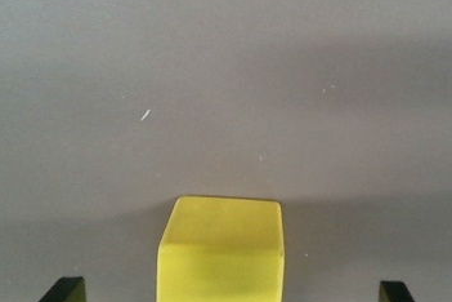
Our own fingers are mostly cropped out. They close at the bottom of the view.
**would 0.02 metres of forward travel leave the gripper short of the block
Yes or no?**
Yes.

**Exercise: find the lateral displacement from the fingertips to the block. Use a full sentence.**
The off-center distance of the block from the gripper centerline is 0.008 metres left.

